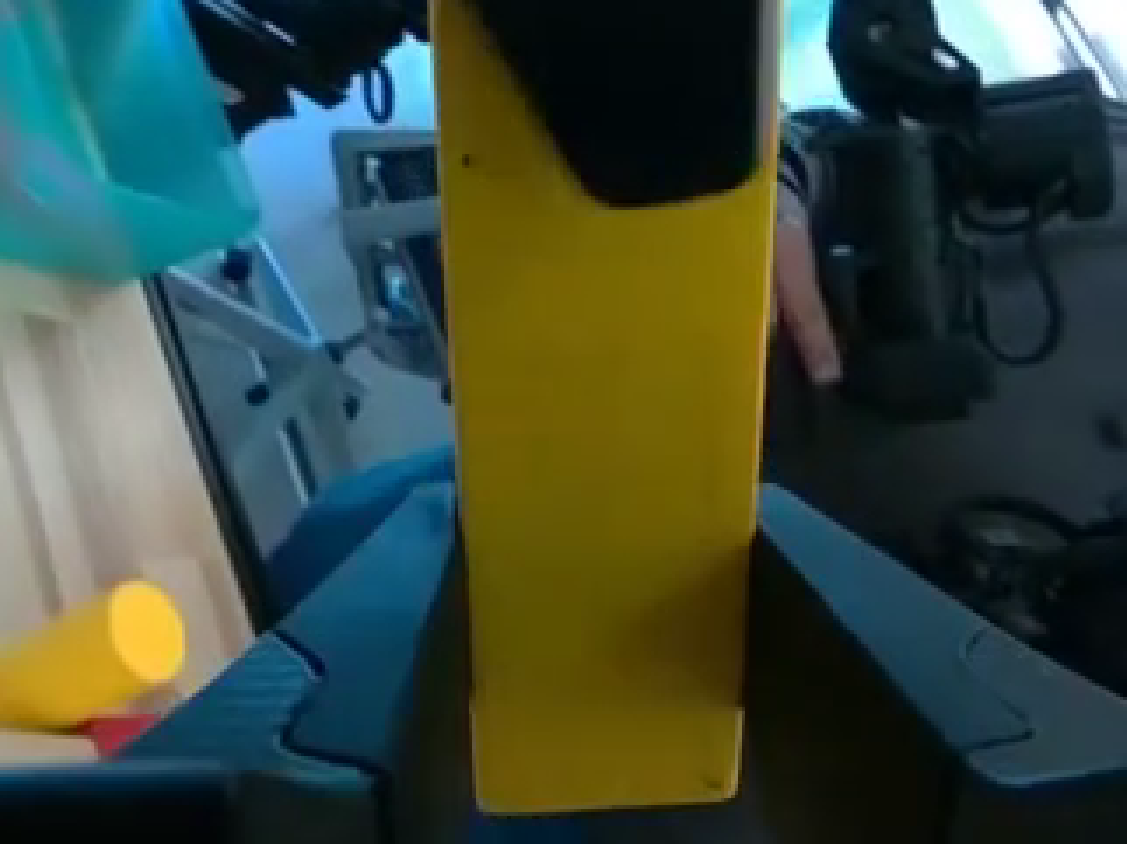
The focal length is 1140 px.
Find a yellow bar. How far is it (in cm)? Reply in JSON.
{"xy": [603, 299], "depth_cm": 8.6}
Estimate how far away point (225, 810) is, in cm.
3.7
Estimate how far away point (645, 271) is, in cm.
8.5
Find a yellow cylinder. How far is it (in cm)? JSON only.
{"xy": [106, 653], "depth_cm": 30.8}
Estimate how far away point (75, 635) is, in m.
0.31
